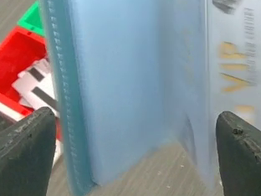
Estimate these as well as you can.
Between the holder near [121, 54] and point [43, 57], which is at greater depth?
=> point [43, 57]
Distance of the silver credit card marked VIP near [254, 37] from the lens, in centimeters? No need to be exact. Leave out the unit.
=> 15
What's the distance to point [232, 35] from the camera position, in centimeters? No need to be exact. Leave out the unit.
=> 16
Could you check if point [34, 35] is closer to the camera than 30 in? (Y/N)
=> Y.
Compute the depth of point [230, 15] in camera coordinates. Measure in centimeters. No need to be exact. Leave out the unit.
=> 16
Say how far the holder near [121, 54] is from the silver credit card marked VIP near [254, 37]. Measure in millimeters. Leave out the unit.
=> 59
